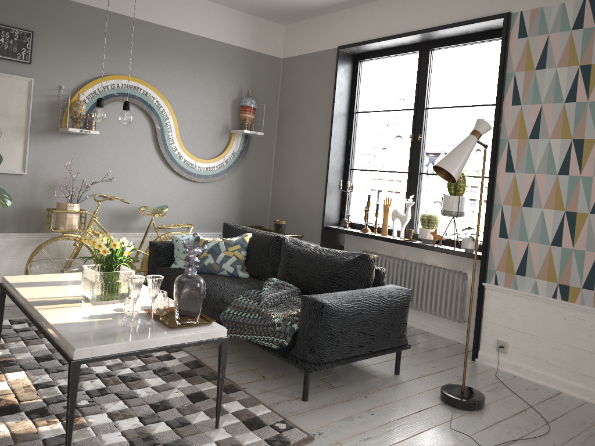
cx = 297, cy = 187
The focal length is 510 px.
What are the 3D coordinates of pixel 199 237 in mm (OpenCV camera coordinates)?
(-827, 422, 4340)

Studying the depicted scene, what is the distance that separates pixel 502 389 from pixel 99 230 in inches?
136

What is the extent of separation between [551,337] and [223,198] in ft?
11.2

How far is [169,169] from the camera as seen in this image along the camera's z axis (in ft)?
16.9

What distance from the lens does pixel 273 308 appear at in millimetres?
3199

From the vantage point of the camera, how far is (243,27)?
5.59 m

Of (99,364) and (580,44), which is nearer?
(99,364)

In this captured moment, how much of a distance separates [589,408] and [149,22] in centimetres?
469

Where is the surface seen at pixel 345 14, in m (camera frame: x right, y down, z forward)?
(0.48, -1.75, 5.20)

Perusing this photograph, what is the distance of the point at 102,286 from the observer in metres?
2.68

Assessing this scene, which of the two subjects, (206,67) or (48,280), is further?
(206,67)

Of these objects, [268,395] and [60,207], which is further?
[60,207]

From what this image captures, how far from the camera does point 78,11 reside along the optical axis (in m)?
4.50

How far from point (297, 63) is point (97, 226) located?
2751 millimetres

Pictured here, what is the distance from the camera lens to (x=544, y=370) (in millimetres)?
3507

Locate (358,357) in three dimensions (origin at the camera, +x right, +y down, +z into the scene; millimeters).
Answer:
(372, 1029, 3119)

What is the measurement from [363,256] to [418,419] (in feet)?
3.49

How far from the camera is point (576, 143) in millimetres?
3436

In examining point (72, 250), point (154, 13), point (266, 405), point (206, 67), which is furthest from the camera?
point (206, 67)

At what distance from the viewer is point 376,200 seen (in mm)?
45363

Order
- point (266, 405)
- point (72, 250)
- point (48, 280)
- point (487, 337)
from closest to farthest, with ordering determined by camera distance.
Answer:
1. point (266, 405)
2. point (48, 280)
3. point (487, 337)
4. point (72, 250)

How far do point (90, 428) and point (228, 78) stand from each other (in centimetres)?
388

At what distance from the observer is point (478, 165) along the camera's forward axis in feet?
125
